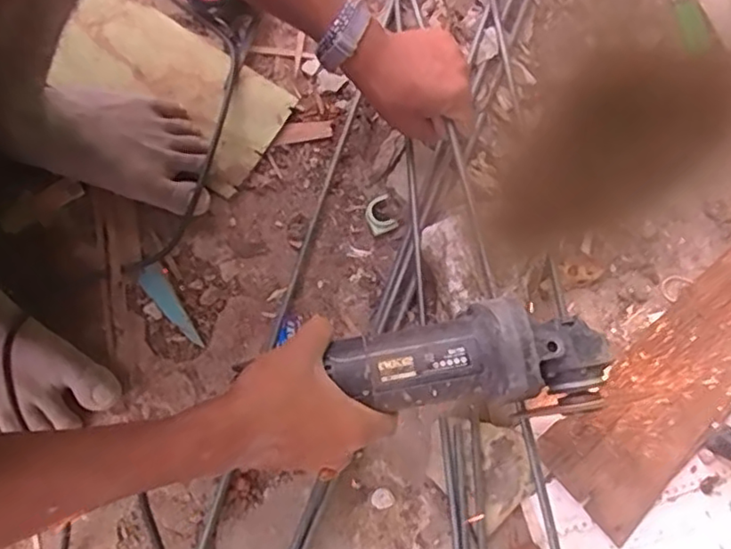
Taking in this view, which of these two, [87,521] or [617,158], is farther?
[617,158]

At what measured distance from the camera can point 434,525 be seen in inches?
21.31

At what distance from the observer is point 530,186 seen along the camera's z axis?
618 mm

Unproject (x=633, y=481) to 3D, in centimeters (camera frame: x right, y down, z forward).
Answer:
(23.9, 18.5, 55.2)

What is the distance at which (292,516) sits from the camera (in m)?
0.53

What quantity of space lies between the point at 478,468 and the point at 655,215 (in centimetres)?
31.4

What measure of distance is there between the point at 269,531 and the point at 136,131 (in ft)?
1.26

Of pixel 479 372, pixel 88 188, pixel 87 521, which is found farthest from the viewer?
pixel 88 188

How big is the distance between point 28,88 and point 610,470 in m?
0.59

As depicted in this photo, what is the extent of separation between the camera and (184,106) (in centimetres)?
62.0

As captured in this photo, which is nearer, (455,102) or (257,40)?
(455,102)

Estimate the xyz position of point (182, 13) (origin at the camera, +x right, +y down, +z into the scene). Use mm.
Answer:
(-195, -276, 652)

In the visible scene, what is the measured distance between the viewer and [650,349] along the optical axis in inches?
22.06

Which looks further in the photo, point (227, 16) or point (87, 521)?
point (227, 16)

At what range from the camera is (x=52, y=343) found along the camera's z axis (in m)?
0.53

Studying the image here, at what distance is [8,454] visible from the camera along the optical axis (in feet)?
1.08

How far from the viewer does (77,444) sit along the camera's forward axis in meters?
0.34

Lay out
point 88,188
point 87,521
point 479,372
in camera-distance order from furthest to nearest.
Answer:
point 88,188, point 87,521, point 479,372

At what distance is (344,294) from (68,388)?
25.6cm

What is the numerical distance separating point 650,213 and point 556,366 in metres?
0.28

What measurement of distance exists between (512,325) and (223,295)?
284 mm

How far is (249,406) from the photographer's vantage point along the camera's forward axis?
378 mm

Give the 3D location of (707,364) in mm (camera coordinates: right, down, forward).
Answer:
(311, 82, 563)
